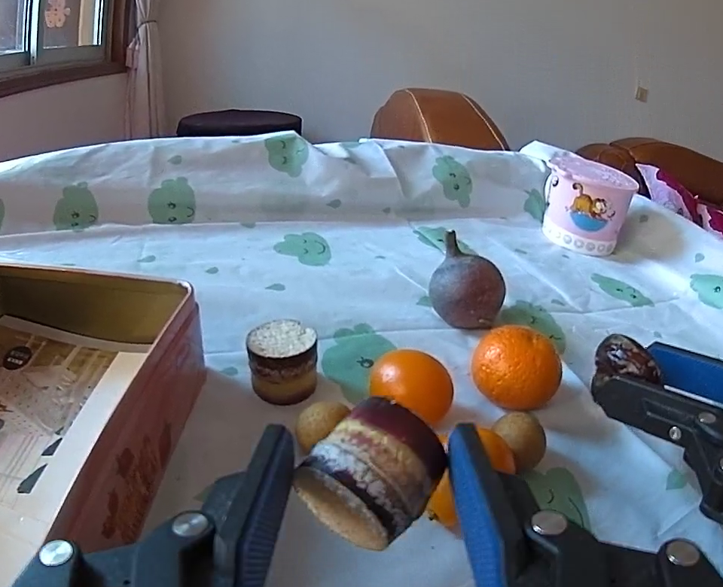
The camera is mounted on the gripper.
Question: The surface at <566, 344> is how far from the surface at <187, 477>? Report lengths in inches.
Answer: Between the surface at <187, 477> and the surface at <566, 344>, the distance is 9.3 inches.

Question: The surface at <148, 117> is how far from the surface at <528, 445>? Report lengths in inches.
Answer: Between the surface at <528, 445> and the surface at <148, 117>, the distance is 93.7 inches.

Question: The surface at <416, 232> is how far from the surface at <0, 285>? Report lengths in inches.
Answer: Between the surface at <0, 285> and the surface at <416, 232>, the distance is 13.3 inches.

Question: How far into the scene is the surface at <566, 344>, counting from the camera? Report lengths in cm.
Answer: Relative to the camera, the surface at <566, 344> sits at a depth of 27.7 centimeters.

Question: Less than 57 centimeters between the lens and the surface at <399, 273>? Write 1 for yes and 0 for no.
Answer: 1

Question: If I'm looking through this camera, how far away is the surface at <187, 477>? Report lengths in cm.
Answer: The surface at <187, 477> is at a depth of 16.2 centimeters.

